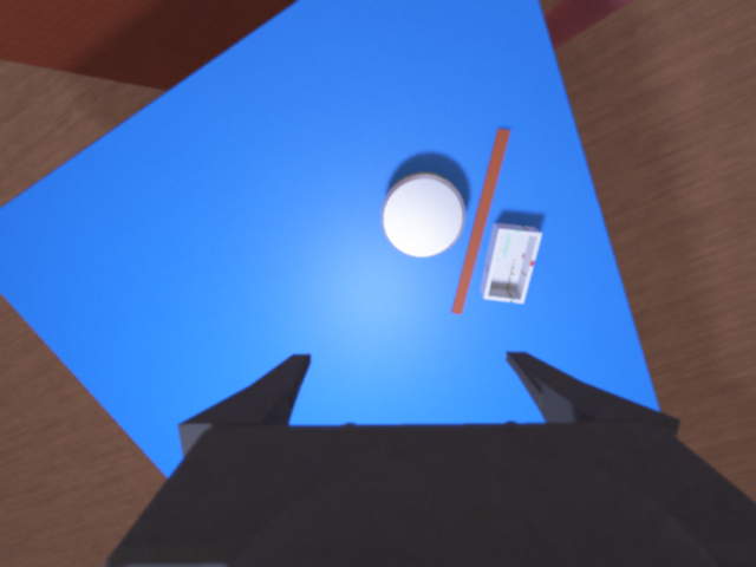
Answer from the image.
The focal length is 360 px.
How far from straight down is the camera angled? Roughly 23°.
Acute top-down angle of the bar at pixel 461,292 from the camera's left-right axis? Roughly 82°.
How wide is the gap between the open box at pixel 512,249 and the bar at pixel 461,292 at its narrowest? Roughly 9 millimetres.
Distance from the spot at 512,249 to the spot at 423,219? Roughly 110 millimetres.
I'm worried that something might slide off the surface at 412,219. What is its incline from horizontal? Roughly 0°.
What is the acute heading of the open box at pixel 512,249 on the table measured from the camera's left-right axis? Roughly 85°.
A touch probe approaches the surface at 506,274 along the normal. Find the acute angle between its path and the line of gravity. Roughly 0°.
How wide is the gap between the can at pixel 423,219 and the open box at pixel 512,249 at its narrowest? Roughly 35 millimetres.
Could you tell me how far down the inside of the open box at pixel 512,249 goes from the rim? Roughly 24 millimetres.
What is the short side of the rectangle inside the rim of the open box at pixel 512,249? Roughly 35 millimetres.
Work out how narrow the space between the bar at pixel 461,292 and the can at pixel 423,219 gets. Roughly 14 millimetres.
